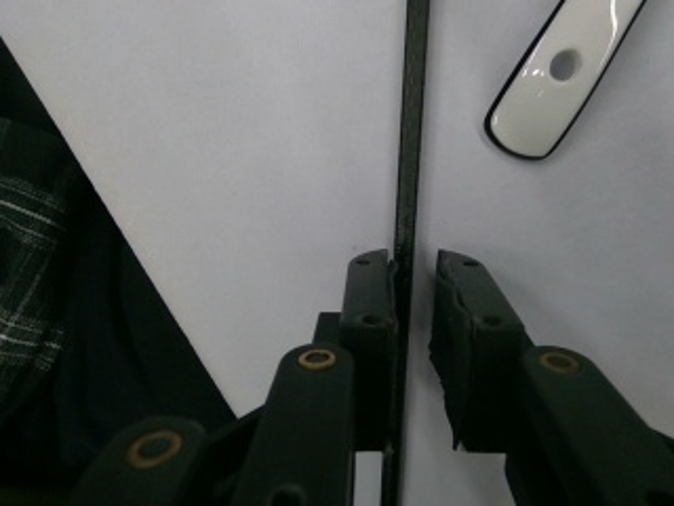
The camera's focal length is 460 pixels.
Query: Would the spot at (245, 433) be more than 100 mm from the camera in this shot?
Result: no
Query: what is distance of the spot at (458, 197) to the camera
No need to be exact.
Result: about 104 mm
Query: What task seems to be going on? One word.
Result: Grasping
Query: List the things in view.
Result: Gripper jaws, thin dark stick, white handle, white surface, plaid fabric
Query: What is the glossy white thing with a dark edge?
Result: It looks like the end of a handle with a hole in it.
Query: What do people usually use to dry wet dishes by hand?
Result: A dish towel
Query: nearer the camera? the spot at (9, 361) or the spot at (409, 127)
Result: the spot at (409, 127)
